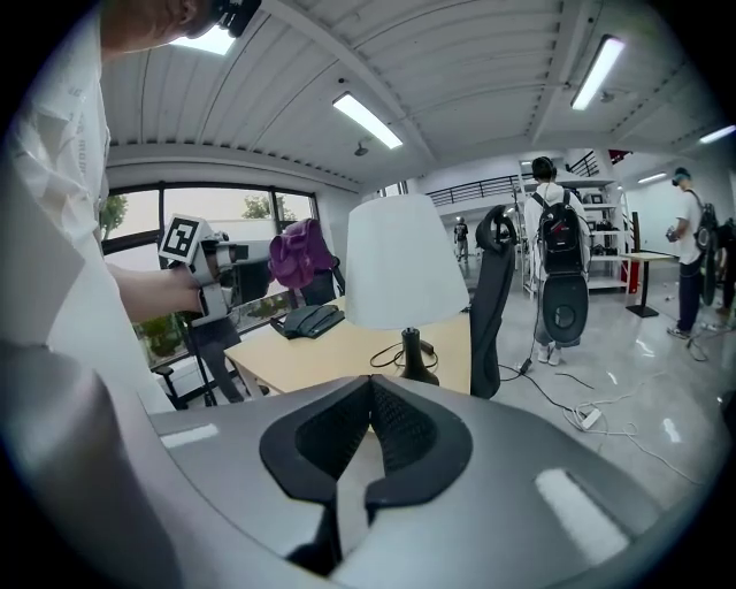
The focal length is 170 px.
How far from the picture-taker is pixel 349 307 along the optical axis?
252 mm

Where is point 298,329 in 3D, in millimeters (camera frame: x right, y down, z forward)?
(-319, 174, 734)

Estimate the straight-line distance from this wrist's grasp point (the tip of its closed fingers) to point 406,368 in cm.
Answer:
26.1

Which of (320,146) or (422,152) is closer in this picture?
(320,146)

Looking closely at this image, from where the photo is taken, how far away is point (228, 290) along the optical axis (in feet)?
0.674

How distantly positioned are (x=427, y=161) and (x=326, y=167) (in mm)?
2043

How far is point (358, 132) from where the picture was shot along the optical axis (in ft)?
6.614

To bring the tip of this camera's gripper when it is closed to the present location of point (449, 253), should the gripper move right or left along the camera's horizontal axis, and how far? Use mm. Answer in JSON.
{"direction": "right", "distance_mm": 115}

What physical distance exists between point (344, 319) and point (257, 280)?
0.654 m

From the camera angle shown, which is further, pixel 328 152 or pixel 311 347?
pixel 328 152

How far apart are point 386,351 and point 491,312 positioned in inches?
13.59

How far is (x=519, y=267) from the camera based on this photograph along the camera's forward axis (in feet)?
10.819

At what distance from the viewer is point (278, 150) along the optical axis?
196.9 centimetres

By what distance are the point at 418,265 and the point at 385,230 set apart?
5.9 cm

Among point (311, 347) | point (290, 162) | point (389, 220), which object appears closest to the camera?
point (389, 220)

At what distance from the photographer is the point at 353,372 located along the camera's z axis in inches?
17.11

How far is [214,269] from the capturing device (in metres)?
0.190

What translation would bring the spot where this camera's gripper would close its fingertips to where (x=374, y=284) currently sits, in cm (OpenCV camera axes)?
(1.2, -6.0, 11.0)

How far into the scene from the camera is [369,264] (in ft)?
0.724

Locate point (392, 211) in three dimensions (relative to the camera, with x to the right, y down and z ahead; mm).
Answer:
(29, -101, 209)

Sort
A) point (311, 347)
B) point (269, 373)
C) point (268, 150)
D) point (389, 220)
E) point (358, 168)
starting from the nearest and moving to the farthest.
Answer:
point (389, 220)
point (269, 373)
point (311, 347)
point (268, 150)
point (358, 168)

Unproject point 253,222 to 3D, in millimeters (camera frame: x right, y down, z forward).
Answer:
(-1822, -1065, 2325)

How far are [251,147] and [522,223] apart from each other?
4565 millimetres

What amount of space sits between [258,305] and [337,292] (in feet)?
4.207

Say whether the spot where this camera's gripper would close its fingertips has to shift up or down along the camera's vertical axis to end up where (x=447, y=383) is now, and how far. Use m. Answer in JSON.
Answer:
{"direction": "down", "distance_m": 0.147}

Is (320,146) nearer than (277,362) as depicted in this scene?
No

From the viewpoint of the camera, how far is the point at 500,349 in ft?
4.684
